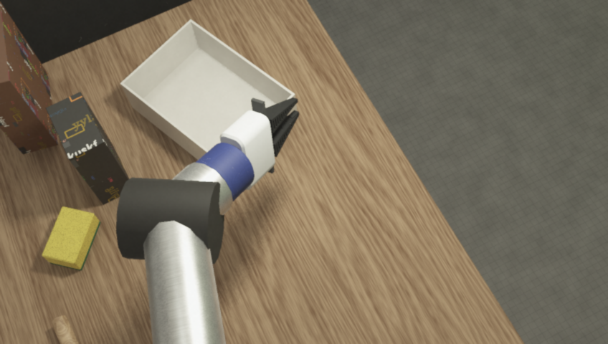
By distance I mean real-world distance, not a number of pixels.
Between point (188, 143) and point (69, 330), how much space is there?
354 mm

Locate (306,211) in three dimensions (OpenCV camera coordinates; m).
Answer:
(0.004, 0.065, 1.255)

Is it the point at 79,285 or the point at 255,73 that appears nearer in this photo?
the point at 79,285

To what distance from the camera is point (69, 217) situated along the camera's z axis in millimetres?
1233

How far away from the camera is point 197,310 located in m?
0.784

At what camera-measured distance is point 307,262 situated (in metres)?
1.216

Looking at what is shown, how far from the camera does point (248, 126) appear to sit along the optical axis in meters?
0.974

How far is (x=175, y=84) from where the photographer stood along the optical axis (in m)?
1.376

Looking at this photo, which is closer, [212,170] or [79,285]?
[212,170]

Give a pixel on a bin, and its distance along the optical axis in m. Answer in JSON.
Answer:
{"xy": [198, 88], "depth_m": 1.370}

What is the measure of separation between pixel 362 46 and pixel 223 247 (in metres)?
1.269

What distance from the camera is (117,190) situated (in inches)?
49.90

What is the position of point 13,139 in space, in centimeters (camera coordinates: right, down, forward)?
(-49.7, -5.6, 128.6)

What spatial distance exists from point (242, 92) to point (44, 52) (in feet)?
1.497

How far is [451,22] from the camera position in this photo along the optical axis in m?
2.370

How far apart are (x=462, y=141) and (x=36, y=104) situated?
4.257 ft

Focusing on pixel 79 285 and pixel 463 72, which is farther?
pixel 463 72

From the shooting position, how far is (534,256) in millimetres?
2021
